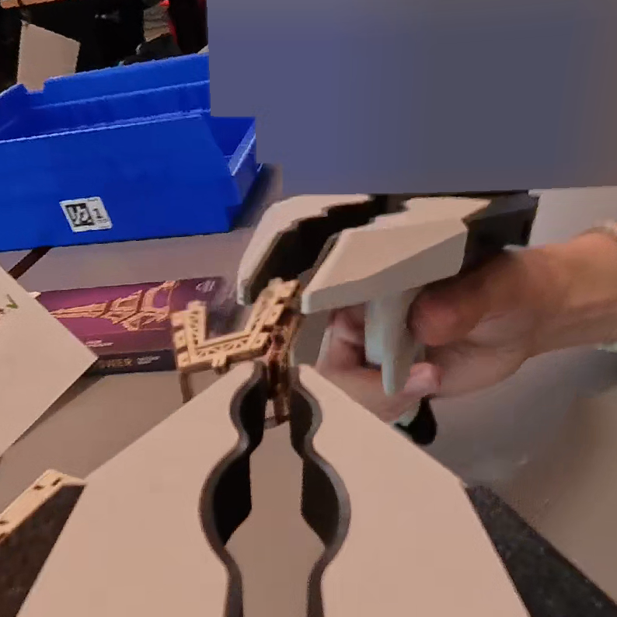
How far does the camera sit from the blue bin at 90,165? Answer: The distance from the camera to the blue bin at 90,165 is 21.8 in.
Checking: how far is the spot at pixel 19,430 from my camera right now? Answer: The distance between the lens and the spot at pixel 19,430 is 14.7 in.
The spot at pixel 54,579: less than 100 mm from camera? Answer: yes
